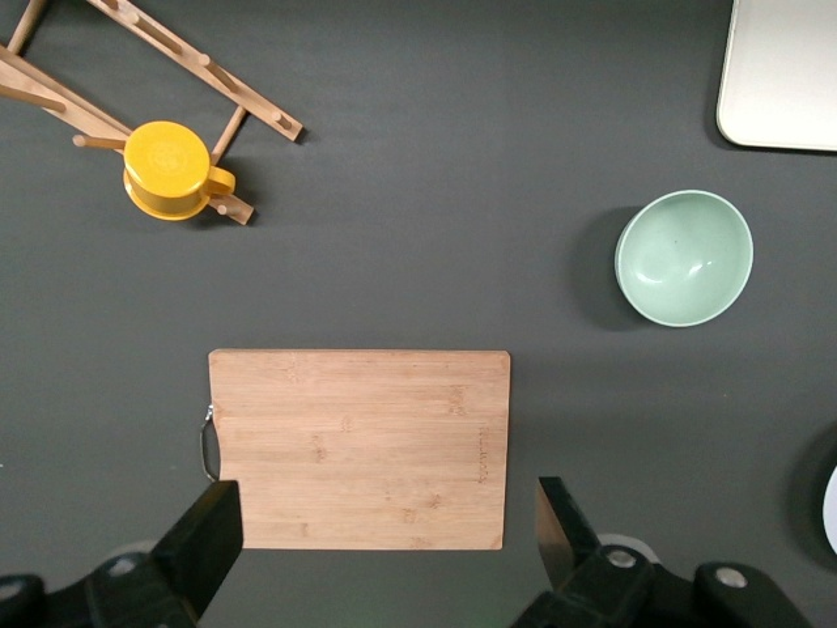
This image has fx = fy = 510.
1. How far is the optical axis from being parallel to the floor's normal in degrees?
9°
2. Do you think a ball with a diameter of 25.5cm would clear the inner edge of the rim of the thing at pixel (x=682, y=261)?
No
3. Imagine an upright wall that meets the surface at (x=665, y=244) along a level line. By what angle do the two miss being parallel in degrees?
83°
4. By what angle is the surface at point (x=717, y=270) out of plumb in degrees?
37°
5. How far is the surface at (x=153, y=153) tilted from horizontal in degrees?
29°
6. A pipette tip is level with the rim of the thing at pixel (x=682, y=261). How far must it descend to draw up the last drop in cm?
4.5cm
